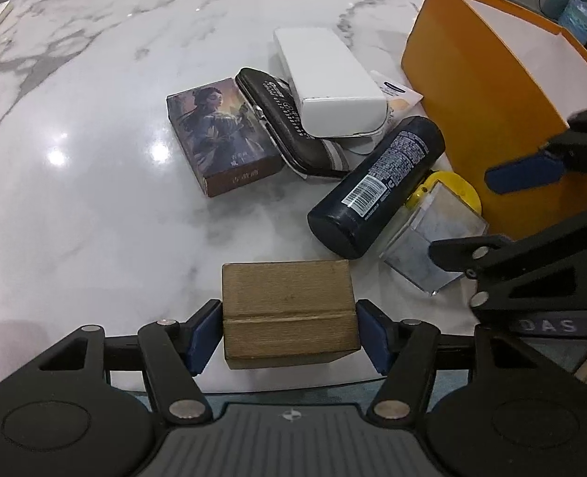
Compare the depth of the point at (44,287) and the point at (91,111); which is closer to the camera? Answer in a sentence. The point at (44,287) is nearer the lens.
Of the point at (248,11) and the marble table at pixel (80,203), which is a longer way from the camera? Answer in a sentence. The point at (248,11) is further.
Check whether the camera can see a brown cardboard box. yes
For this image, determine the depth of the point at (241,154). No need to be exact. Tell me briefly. Approximately 22 cm.
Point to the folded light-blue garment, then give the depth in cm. This image doesn't seem to have a folded light-blue garment in it.
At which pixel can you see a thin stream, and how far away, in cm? There isn't a thin stream in this view.
